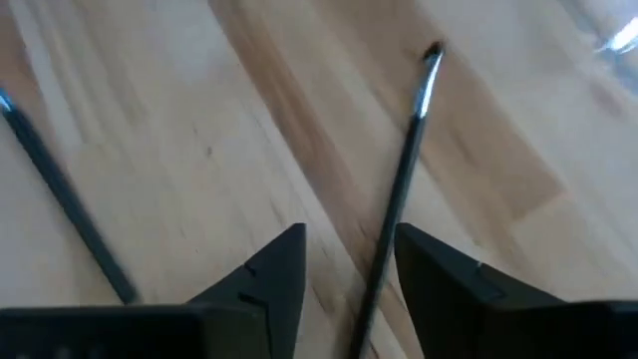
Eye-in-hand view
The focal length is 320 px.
Q1. How far does the camera sit from the silvery ferrule at (427, 87)?
a. 13.8 cm
b. 26.5 cm
A1. a. 13.8 cm

Q2. distance camera pixel (251, 54)
a. 2.1 cm
b. 4.0 cm
c. 14.8 cm
d. 7.7 cm
A2. c. 14.8 cm

Q3. How far does pixel (485, 114) lie from the point of view of this shot?
a. 59.9 cm
b. 125.4 cm
c. 28.6 cm
d. 13.7 cm
A3. d. 13.7 cm

Q4. Compute the norm of the vector from the silvery ferrule at (427, 87) to pixel (251, 54).
a. 8.0 cm
b. 3.8 cm
c. 5.5 cm
d. 2.6 cm
A4. a. 8.0 cm

Q5. distance camera pixel (17, 44)
a. 15.3 cm
b. 26.9 cm
c. 47.6 cm
A5. a. 15.3 cm

Q6. Quick one: depth of pixel (200, 118)?
a. 14.1 cm
b. 23.7 cm
A6. a. 14.1 cm

